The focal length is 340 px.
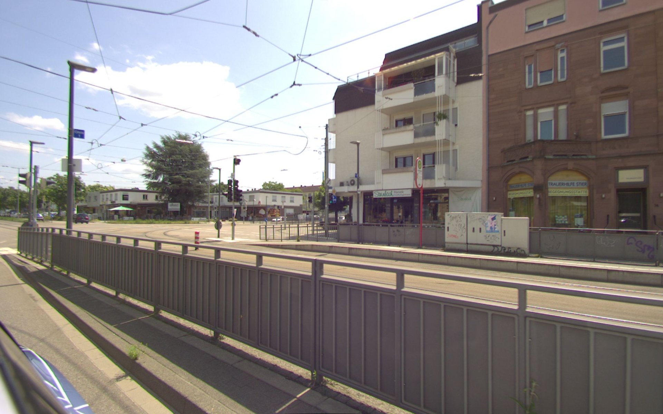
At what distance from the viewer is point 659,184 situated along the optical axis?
16.5 metres

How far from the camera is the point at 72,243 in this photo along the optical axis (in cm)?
714

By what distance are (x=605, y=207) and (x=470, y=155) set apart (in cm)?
758

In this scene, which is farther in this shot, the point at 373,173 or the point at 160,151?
the point at 160,151

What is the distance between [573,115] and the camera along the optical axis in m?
18.8

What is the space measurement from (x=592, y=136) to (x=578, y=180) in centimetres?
233

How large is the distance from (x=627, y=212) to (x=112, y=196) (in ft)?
295

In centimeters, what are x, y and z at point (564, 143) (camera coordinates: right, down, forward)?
(1268, -321, 1831)

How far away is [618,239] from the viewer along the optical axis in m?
10.1

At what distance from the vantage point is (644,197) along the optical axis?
62.6 ft

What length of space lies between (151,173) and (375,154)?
66.0 meters

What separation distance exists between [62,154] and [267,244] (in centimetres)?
743

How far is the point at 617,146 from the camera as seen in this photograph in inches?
689

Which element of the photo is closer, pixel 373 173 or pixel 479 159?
pixel 479 159

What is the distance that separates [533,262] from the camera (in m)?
9.51

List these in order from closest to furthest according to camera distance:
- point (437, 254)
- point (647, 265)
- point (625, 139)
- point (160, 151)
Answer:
1. point (647, 265)
2. point (437, 254)
3. point (625, 139)
4. point (160, 151)

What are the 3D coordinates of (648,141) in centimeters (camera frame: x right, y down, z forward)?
(1576, -306, 1686)

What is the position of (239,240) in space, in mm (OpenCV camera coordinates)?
(-3895, 1512, 15354)

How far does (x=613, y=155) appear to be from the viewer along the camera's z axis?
17624 millimetres

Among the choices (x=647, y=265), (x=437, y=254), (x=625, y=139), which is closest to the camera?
(x=647, y=265)

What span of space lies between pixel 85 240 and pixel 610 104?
2321cm

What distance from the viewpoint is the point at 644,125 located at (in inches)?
668
